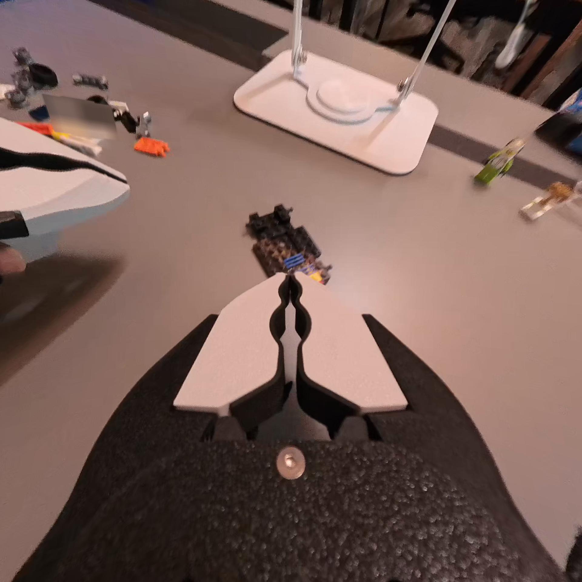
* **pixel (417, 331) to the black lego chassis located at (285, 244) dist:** 5.0 inches
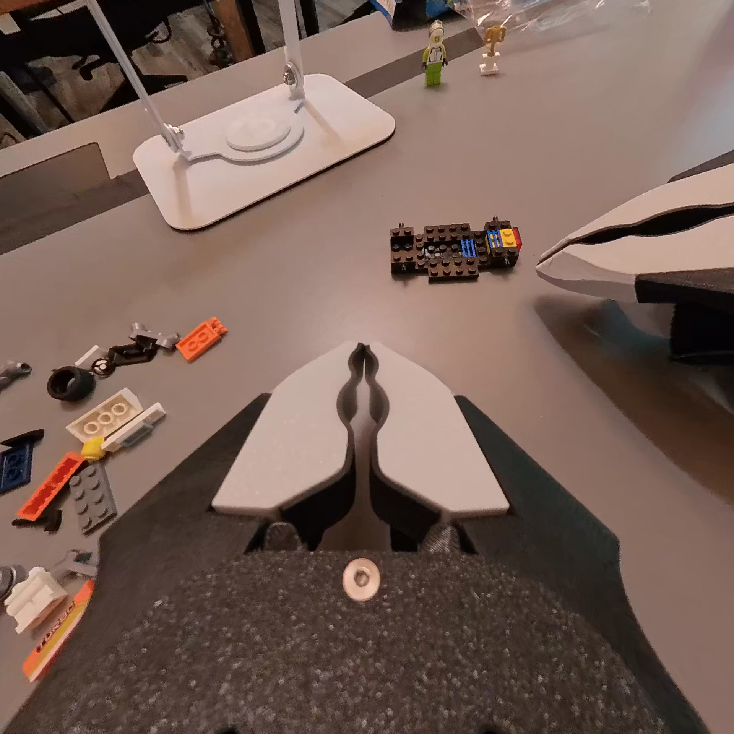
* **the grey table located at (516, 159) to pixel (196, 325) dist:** 11.1 inches
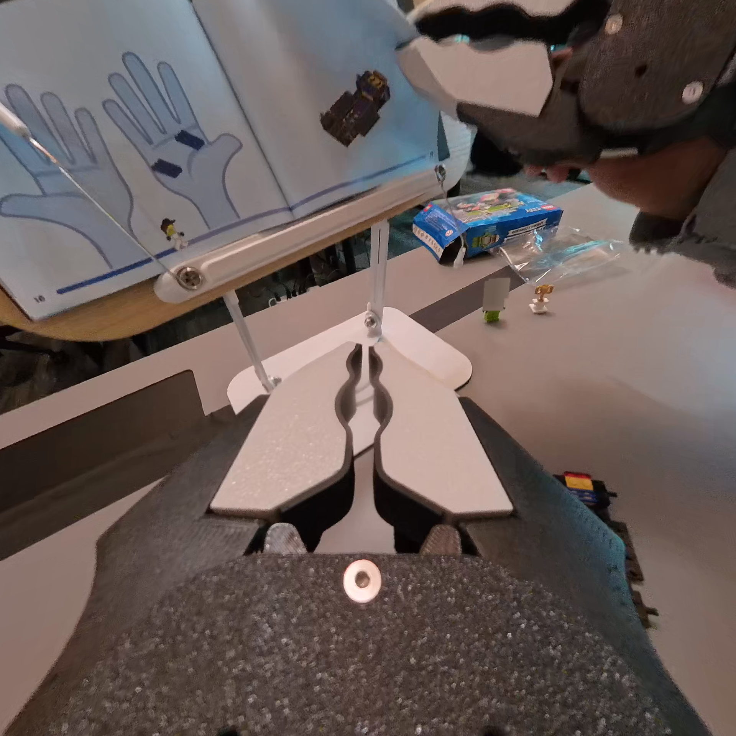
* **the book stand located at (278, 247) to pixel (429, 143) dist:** 5.5 inches
